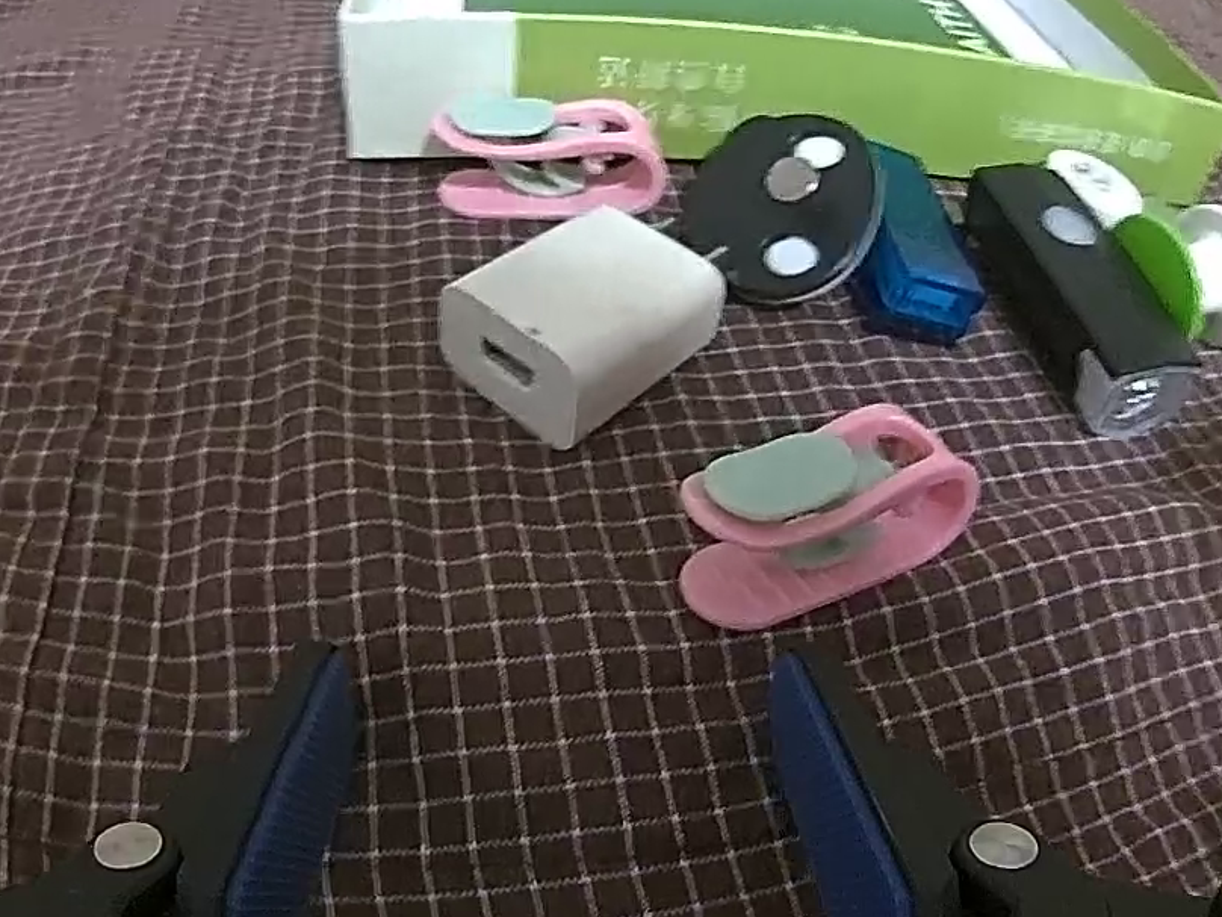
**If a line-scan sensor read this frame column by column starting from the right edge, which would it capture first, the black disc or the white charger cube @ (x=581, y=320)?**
the black disc

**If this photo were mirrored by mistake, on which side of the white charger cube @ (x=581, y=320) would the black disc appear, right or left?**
left

